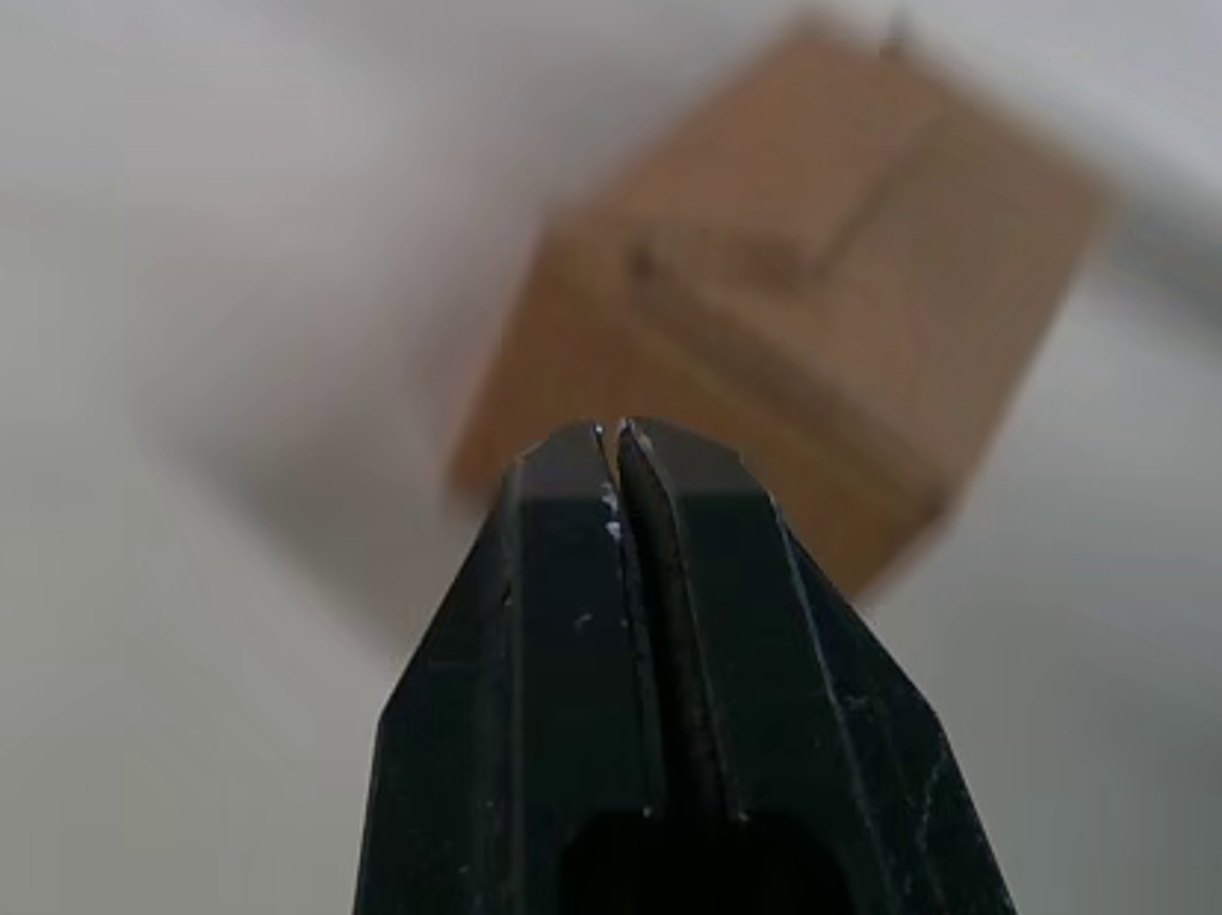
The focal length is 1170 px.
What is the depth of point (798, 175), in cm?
18.4
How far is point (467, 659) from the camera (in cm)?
6.6
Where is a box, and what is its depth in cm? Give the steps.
Location: (819, 281)
Edges: (566, 213), (996, 428)
Size in pixels = sqrt((996 - 566)^2 + (428 - 213)^2) = 481 px
True size: about 6.7 cm
Depth = focal length * true size / size in pixels = 1170 * 6.7 / 481 = 16.3 cm
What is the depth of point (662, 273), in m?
0.158
